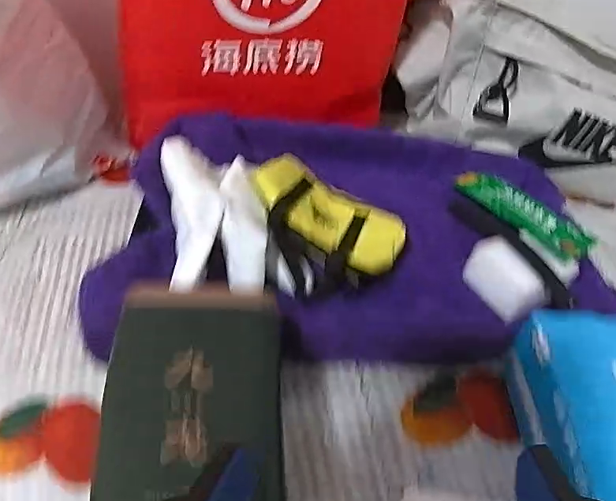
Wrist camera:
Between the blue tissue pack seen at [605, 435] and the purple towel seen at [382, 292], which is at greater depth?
The purple towel.

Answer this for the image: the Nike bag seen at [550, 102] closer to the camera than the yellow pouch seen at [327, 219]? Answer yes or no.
No.

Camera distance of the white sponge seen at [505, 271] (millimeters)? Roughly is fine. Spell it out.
Three hundred five millimetres.

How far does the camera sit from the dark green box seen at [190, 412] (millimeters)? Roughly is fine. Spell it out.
One hundred eighty-three millimetres.

